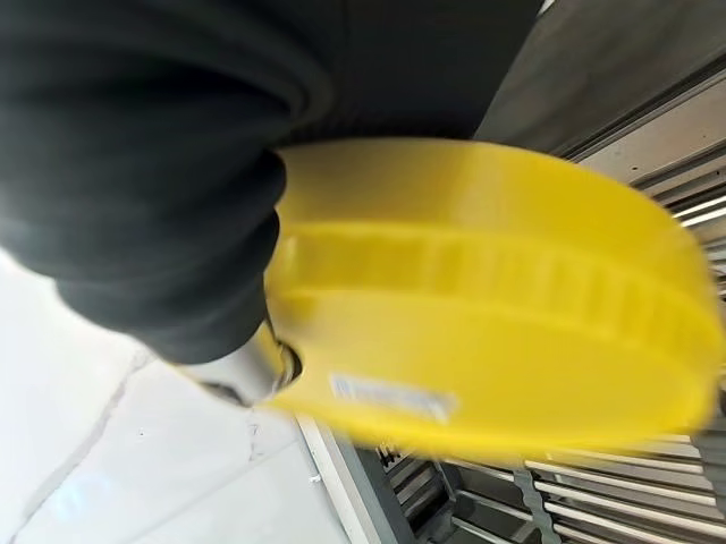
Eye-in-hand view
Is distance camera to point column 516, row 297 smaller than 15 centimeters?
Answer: yes
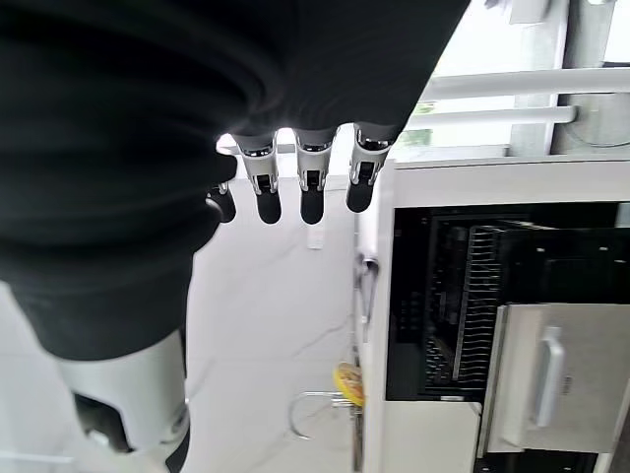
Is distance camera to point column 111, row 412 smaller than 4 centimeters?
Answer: no
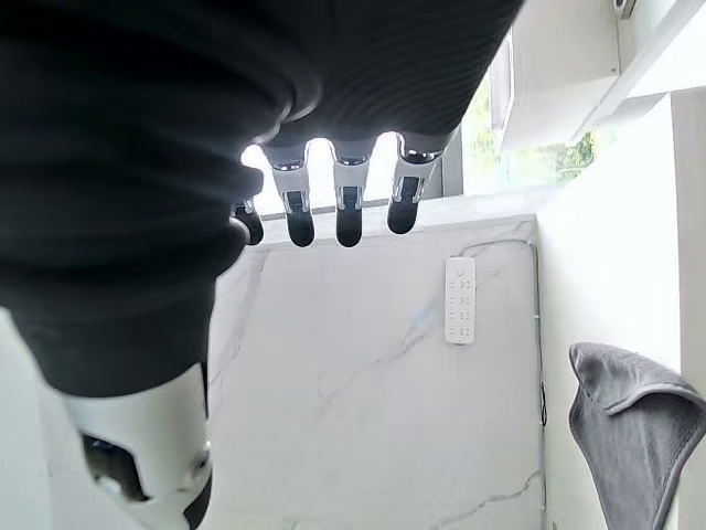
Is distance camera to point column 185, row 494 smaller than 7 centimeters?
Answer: no
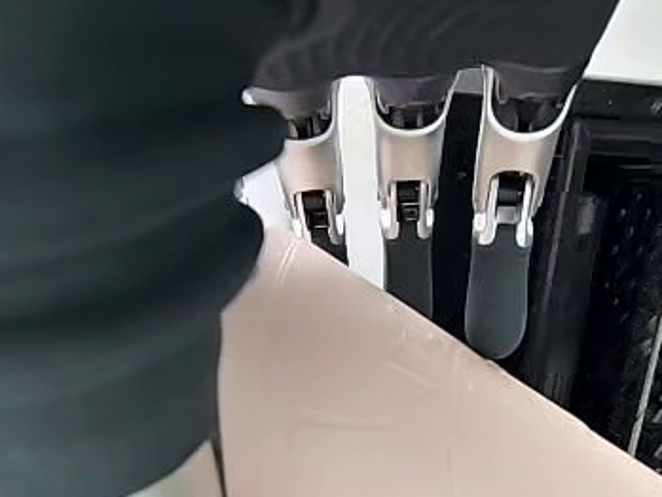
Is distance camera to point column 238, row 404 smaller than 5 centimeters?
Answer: no
